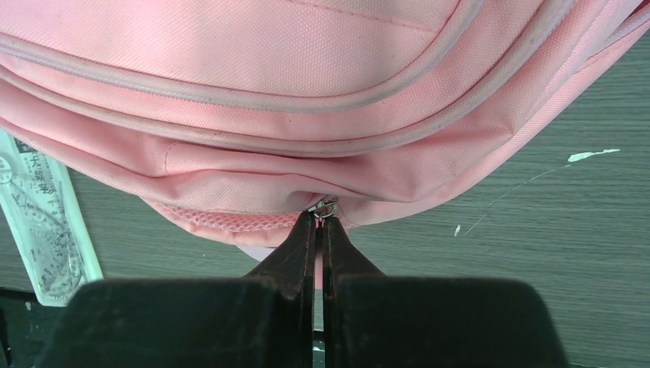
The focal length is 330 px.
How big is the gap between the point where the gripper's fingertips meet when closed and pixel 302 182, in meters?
0.023

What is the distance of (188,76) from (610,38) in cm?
16.7

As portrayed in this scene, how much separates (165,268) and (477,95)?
10.56 inches

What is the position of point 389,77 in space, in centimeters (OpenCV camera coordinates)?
(2.3, -4.0, 12.2)

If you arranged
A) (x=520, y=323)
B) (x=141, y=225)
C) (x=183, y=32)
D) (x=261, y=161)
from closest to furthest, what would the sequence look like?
(x=520, y=323)
(x=183, y=32)
(x=261, y=161)
(x=141, y=225)

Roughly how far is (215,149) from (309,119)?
0.044m

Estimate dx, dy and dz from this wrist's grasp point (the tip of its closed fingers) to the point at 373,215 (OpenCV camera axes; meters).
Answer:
(0.025, -0.002, 0.009)

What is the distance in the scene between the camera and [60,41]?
0.123 m

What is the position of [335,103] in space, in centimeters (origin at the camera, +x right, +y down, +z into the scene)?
(0.3, -3.1, 12.5)

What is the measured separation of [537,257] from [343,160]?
0.546ft

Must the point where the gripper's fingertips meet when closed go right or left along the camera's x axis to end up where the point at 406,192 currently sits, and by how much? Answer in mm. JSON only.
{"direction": "right", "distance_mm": 36}

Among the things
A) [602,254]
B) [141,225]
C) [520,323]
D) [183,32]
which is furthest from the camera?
[141,225]

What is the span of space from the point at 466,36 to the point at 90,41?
0.138 metres

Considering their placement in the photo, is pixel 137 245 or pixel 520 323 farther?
pixel 137 245

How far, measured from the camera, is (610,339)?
226mm

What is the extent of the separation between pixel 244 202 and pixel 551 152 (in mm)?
184

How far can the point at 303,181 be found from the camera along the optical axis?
0.447ft

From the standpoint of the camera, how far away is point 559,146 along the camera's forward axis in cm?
19.9

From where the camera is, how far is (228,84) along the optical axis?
12.4cm

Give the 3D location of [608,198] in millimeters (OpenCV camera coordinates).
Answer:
(174, 8, 202)

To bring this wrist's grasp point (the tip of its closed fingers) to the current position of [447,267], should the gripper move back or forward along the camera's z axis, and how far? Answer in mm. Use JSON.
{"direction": "forward", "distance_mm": 83}

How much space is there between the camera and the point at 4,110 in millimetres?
136

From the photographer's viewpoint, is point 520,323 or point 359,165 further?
point 359,165

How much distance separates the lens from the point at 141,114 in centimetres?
13.7

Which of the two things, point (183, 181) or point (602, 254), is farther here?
point (602, 254)

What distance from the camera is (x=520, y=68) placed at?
12.5cm

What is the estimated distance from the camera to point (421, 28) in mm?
112
